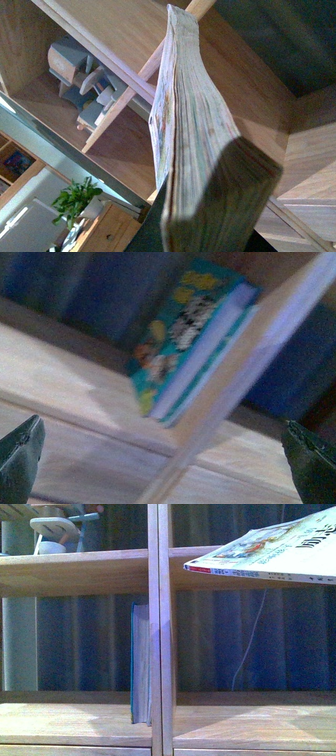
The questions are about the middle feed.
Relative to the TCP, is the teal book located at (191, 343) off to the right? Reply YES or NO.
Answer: YES
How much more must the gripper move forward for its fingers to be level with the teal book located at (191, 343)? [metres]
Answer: That'd be 0.309 metres.
